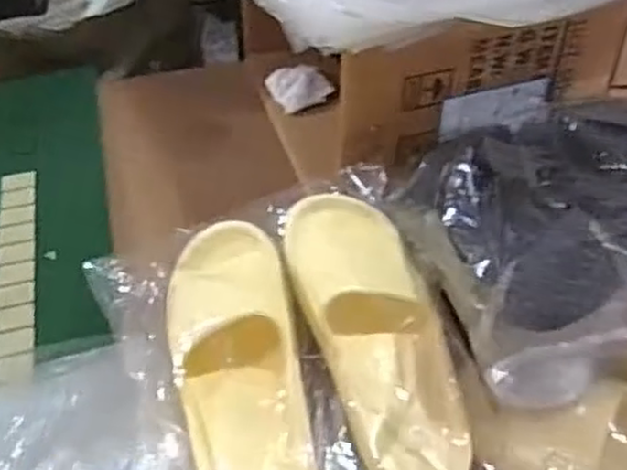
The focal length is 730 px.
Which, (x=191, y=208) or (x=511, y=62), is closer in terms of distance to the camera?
(x=511, y=62)

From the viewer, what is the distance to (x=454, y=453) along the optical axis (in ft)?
1.788

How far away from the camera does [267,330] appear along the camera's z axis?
21.76 inches

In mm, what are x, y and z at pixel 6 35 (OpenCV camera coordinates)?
(-375, -244, 881)

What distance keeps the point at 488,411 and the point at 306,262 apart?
0.179 metres

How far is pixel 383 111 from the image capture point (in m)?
0.650

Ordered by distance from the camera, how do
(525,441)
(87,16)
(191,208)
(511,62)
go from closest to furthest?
1. (525,441)
2. (511,62)
3. (191,208)
4. (87,16)

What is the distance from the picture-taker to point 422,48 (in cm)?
61.5

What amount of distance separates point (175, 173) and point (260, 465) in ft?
1.474

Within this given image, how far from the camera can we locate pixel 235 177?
88.2 centimetres

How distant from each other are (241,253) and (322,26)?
19.6 centimetres

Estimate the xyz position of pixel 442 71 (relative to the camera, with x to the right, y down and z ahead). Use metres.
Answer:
(0.112, -0.142, 0.641)

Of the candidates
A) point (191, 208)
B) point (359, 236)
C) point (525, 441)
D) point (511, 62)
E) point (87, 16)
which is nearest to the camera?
point (525, 441)

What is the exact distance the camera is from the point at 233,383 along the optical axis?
563 mm

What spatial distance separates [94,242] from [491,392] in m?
0.430

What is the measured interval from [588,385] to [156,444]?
1.086 ft

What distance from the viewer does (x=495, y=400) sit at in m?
0.544

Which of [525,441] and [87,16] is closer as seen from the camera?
[525,441]

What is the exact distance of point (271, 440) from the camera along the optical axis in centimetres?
53.5

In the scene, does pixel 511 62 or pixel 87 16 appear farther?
pixel 87 16

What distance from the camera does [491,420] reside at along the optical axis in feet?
1.784

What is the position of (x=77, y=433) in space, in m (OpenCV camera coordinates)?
(-0.192, 0.162, 0.587)

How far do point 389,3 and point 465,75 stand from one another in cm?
11.4
